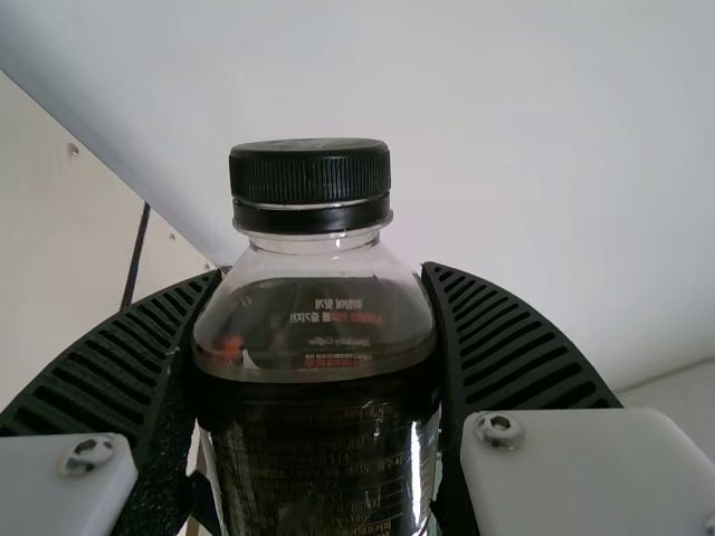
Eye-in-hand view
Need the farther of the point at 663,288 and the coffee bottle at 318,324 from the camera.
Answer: The point at 663,288.
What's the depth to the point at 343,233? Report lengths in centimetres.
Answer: 9.5 cm.
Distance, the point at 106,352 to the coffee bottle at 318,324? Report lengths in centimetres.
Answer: 4.4 cm.
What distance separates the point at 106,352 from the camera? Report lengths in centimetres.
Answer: 8.9 cm.
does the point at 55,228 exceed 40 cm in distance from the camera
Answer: Yes.
